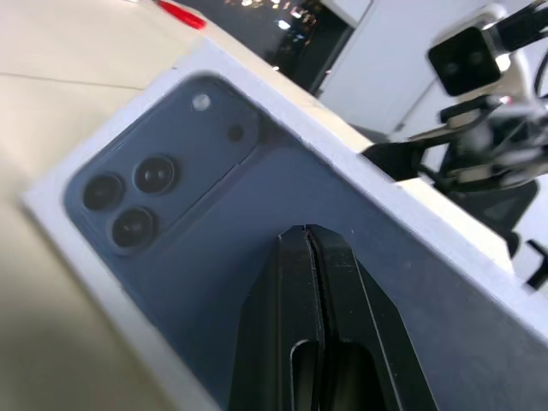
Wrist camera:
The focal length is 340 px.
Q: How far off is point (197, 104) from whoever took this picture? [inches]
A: 5.2
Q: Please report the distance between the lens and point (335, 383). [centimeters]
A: 6.1
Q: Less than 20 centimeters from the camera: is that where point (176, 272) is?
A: Yes.
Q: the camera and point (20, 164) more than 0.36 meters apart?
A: No.
